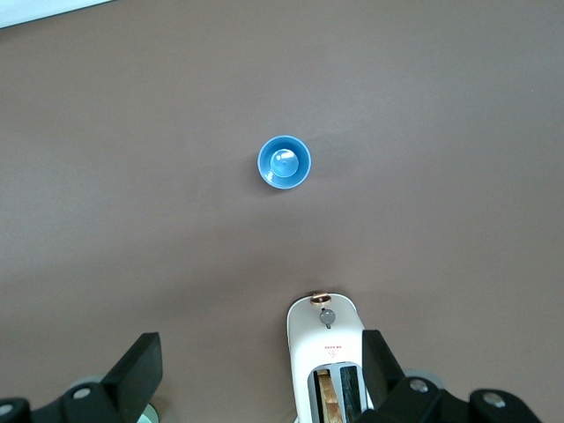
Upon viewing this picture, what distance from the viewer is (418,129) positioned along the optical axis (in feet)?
2.034

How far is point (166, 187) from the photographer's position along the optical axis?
2.103 feet

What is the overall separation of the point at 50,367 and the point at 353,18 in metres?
0.901

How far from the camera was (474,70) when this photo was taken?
60.4 cm

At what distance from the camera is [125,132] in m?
0.628

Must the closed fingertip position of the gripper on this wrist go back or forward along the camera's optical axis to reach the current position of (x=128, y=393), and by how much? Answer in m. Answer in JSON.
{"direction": "back", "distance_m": 0.045}

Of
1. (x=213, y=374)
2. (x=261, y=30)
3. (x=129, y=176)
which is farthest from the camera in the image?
(x=213, y=374)

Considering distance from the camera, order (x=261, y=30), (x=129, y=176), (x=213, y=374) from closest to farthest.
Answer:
(x=261, y=30), (x=129, y=176), (x=213, y=374)

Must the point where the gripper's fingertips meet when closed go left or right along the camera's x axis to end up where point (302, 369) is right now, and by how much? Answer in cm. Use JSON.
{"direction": "right", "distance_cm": 3.8}

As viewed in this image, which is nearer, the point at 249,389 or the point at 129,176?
the point at 129,176

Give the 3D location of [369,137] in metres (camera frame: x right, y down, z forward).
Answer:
(0.156, -0.139, 0.624)

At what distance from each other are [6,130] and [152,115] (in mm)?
278

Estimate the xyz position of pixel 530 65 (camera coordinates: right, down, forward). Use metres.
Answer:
(0.439, -0.262, 0.601)

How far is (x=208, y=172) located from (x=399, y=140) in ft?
1.174

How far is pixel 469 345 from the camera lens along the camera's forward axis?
0.677 m

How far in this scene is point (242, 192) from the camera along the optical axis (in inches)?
25.25

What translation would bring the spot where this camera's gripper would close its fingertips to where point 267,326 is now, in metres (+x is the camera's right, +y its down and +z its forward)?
(-0.023, 0.166, 0.513)

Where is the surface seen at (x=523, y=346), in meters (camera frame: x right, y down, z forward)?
(0.478, 0.268, 0.676)

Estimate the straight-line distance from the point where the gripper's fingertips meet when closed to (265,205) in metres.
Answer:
0.486

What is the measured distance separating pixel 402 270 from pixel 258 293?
282 millimetres

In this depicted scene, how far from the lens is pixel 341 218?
2.116 feet

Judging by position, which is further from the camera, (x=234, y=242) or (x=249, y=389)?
(x=249, y=389)

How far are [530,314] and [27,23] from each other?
1087 millimetres

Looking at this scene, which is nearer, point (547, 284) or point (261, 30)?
point (261, 30)

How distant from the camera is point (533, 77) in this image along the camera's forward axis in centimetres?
60.3

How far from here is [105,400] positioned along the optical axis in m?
0.101

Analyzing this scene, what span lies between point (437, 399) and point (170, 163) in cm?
61.3
